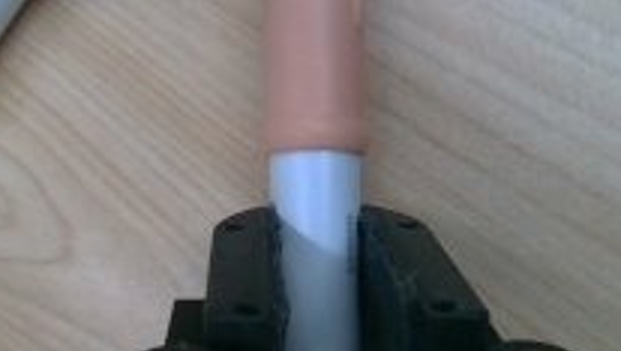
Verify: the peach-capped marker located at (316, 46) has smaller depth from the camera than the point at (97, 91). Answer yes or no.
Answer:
yes
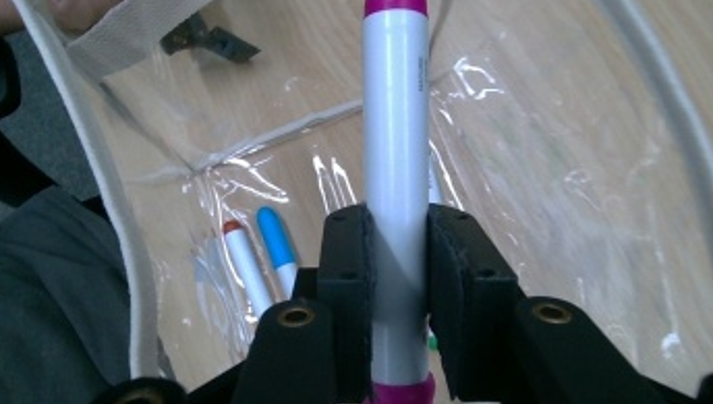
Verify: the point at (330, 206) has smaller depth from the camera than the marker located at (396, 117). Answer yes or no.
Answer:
no
